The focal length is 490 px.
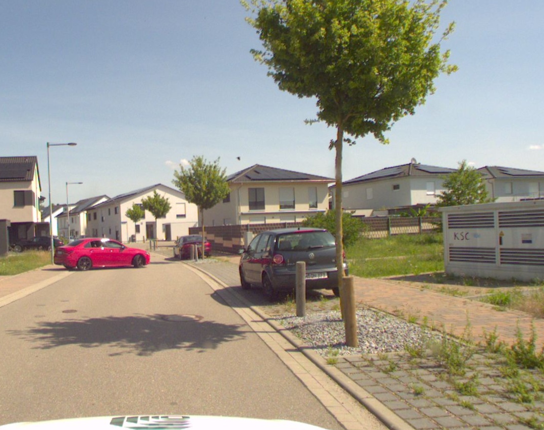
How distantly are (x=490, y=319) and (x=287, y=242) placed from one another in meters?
3.82

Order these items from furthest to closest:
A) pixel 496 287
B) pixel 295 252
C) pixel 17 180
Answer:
pixel 17 180, pixel 496 287, pixel 295 252

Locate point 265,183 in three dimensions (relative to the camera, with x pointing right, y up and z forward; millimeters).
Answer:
(-1079, 2938, 48141)

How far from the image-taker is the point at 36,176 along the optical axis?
4436cm

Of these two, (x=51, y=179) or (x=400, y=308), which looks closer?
(x=400, y=308)

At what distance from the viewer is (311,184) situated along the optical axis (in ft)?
166

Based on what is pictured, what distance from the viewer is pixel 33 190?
4042 cm

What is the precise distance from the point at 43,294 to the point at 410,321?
834cm

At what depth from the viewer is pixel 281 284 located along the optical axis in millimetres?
9977

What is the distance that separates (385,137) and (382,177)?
163 ft

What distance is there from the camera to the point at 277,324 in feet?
25.7

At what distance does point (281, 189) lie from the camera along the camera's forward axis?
4912cm

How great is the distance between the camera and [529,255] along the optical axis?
12096 mm

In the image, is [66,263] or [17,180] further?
[17,180]

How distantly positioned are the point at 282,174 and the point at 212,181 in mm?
24438

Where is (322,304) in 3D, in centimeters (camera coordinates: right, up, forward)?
(80, -159, 931)

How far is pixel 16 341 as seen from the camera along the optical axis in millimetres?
6105

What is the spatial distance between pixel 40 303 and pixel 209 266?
1172cm

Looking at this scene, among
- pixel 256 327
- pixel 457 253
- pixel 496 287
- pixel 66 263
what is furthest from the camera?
pixel 66 263

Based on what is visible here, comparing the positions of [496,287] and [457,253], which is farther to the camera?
[457,253]

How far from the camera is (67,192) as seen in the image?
4285cm

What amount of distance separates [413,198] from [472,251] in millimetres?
41153

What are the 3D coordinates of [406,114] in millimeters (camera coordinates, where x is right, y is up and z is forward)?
(1790, 1415, 7818)
